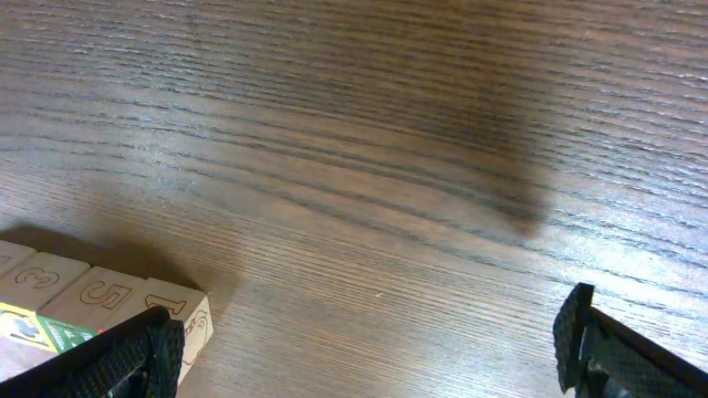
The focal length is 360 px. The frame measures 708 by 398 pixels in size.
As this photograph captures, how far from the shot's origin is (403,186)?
111 millimetres

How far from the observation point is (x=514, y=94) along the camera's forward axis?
0.090 metres

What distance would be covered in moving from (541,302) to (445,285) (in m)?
0.032

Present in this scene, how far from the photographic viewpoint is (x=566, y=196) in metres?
0.100

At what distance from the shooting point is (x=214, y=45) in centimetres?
10.1

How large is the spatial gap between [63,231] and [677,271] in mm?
236

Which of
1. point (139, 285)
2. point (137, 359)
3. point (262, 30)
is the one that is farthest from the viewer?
point (139, 285)

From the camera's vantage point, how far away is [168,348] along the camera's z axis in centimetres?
8.1

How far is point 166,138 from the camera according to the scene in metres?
0.122

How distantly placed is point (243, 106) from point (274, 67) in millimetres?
17

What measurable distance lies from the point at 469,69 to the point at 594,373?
73mm

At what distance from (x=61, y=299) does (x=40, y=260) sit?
3.1 cm

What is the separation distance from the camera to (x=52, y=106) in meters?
0.126

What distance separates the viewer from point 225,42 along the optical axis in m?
0.100

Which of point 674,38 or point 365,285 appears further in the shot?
point 365,285

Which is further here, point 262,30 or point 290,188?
point 290,188

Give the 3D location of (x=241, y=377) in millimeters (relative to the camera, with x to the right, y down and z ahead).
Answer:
(-60, 98, 195)

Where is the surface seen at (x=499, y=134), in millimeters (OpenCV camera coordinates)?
(40, -17, 96)

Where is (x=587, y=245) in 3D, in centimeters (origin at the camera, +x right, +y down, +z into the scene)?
(7.1, 1.4, 10.7)

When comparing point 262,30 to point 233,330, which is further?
point 233,330

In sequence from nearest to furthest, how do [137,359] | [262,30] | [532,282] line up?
1. [137,359]
2. [262,30]
3. [532,282]

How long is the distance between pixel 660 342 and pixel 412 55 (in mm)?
126

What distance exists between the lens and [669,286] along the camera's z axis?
108mm
